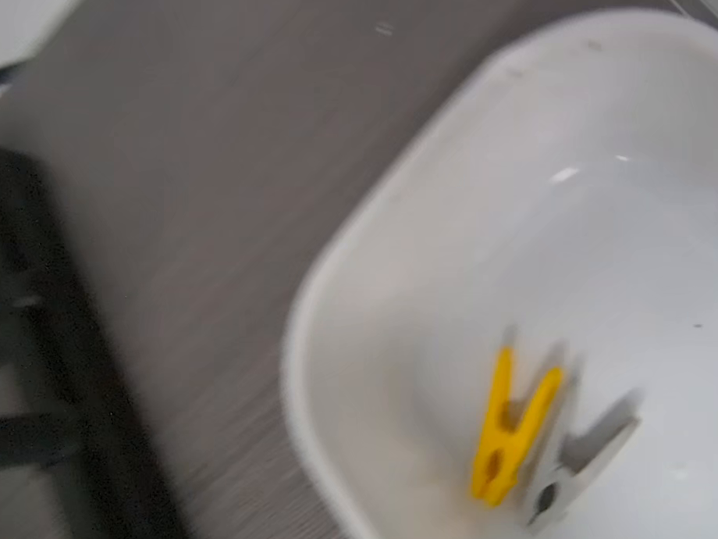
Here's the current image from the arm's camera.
How far from the camera would you say the grey clothespin at column 591, row 476 is?
Options: 17.6 cm | 9.7 cm
17.6 cm

I wonder if point column 547, row 460 is further away from the camera than point column 275, row 33.
Options: No | Yes
No

Distance of point column 150, row 499 from the lens?
Options: 49.3 cm | 26.0 cm
26.0 cm

Tell me if point column 83, row 295 is farther away than point column 82, row 37.
Options: Yes | No
No

How far is it from point column 150, row 499 over to the grey clothespin at column 591, row 476?
Options: 44.2 cm | 20.5 cm
20.5 cm

